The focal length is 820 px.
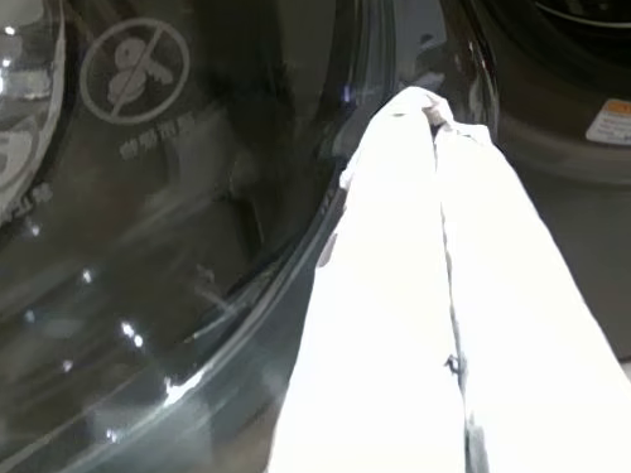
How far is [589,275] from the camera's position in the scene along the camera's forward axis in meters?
0.798

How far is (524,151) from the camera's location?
0.672 meters

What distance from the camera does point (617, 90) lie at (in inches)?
26.61

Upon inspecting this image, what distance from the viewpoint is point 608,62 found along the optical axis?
658 mm

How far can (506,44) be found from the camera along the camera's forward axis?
2.039ft

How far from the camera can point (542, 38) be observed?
2.028ft

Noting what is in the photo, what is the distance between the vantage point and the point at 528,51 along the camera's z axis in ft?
2.062

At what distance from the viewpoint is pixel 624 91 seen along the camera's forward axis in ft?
2.221

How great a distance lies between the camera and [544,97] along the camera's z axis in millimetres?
665
